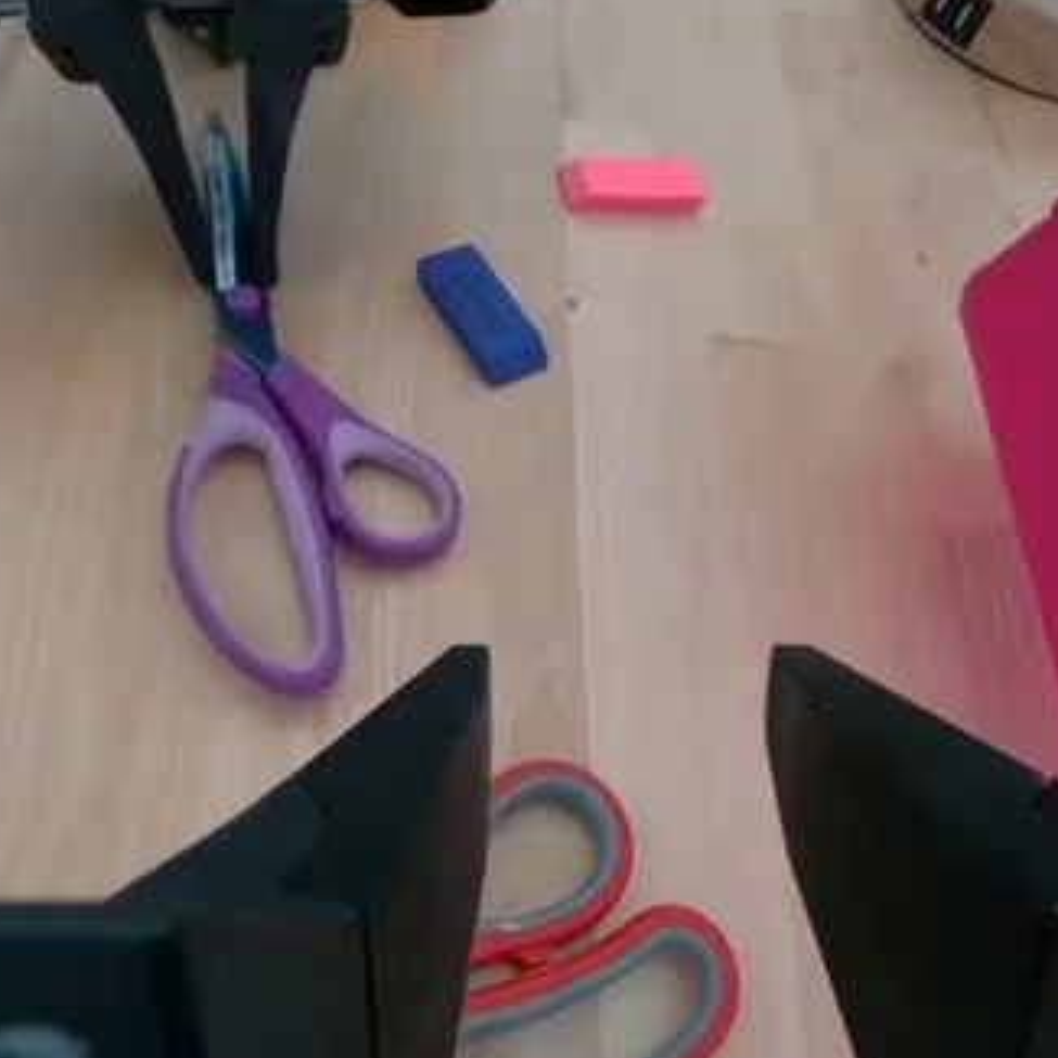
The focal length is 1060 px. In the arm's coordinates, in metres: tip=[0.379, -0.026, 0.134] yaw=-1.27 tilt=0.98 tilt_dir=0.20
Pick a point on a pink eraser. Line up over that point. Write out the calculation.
Pink eraser: pixel (610, 183)
Spot straight below the gripper: (464, 972)
Gap right in the picture ≈ 0.038 m
Gap up in the picture ≈ 0.252 m
Picture right, in the arm's axes = (cos(yaw), sin(yaw)) = (cos(-1.27), sin(-1.27)) = (0.296, -0.955)
Picture up, in the arm's axes = (-sin(yaw), cos(yaw)) = (0.955, 0.296)
Move = gap right × picture right + gap up × picture up = 0.038 × (0.296, -0.955) + 0.252 × (0.955, 0.296) = (0.252, 0.038) m
Target = tip + move = (0.379, -0.026) + (0.252, 0.038) = (0.631, 0.012) m
Length of the move = √(0.252² + 0.038²) = 0.255 m
Lined up already (within 0.02 m)? 0.255 ≥ 0.02, so no
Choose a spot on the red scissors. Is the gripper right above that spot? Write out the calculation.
Red scissors: pixel (568, 971)
Spot straight below the gripper: (464, 972)
Gap right in the picture ≈ 0.020 m
Gap up in the picture ≈ -0.001 m
Picture right, in the arm's axes = (cos(yaw), sin(yaw)) = (cos(-1.27), sin(-1.27)) = (0.296, -0.955)
Picture up, in the arm's axes = (-sin(yaw), cos(yaw)) = (0.955, 0.296)
Move = gap right × picture right + gap up × picture up = 0.020 × (0.296, -0.955) + (-0.001) × (0.955, 0.296) = (0.005, -0.019) m
Target = tip + move = (0.379, -0.026) + (0.005, -0.019) = (0.384, -0.045) m
Length of the move = √(0.005² + (-0.019)²) = 0.01965 m
Lined up (within 0.02 m)? 0.01965 < 0.02, so yes
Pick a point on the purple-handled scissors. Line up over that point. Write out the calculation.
Purple-handled scissors: pixel (278, 415)
Spot straight below the gripper: (464, 972)
Gap right in the picture ≈ -0.058 m
Gap up in the picture ≈ 0.137 m
Picture right, in the arm's axes = (cos(yaw), sin(yaw)) = (cos(-1.27), sin(-1.27)) = (0.296, -0.955)
Picture up, in the arm's axes = (-sin(yaw), cos(yaw)) = (0.955, 0.296)
Move = gap right × picture right + gap up × picture up = -0.058 × (0.296, -0.955) + 0.137 × (0.955, 0.296) = (0.114, 0.096) m
Target = tip + move = (0.379, -0.026) + (0.114, 0.096) = (0.493, 0.070) m
Length of the move = √(0.114² + 0.096²) = 0.149 m
Lined up already (within 0.02 m)? 0.149 ≥ 0.02, so no
